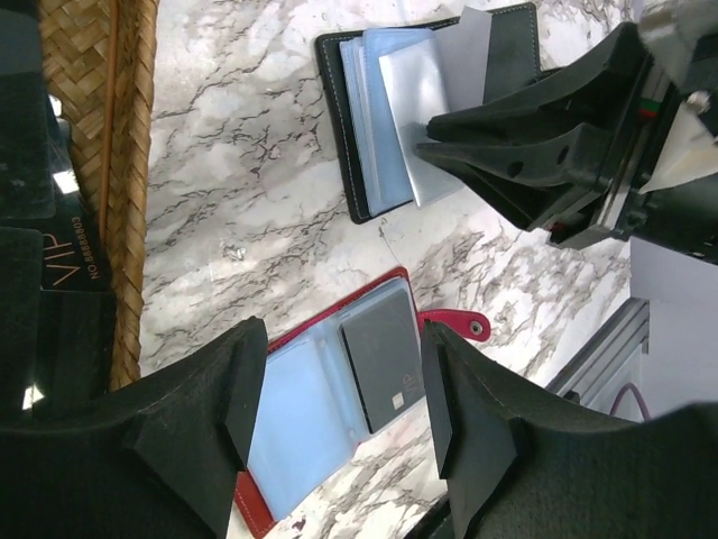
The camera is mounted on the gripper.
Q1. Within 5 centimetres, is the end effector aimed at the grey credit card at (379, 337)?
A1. No.

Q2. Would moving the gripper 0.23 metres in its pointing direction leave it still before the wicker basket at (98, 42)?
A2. No.

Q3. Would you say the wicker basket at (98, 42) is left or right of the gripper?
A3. Looks like left.

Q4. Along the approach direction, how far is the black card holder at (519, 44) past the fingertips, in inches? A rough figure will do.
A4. 9 inches from the fingertips.

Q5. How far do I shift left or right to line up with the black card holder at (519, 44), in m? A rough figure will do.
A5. Estimate: 0.12 metres right.

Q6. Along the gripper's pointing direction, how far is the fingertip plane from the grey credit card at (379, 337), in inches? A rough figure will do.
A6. Around 3 inches to go.

